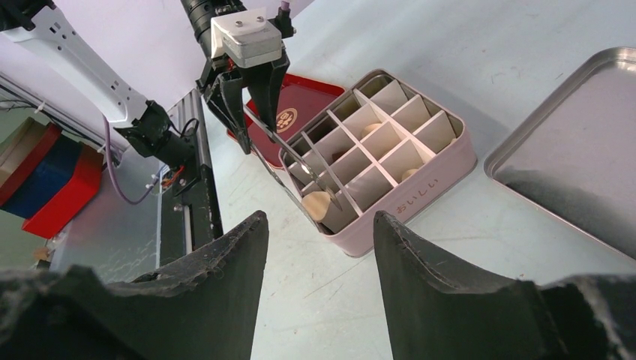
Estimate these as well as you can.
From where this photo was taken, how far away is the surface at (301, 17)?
Around 79.1 centimetres
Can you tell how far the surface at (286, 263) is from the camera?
Around 40.9 centimetres
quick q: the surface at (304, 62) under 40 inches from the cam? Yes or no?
Yes
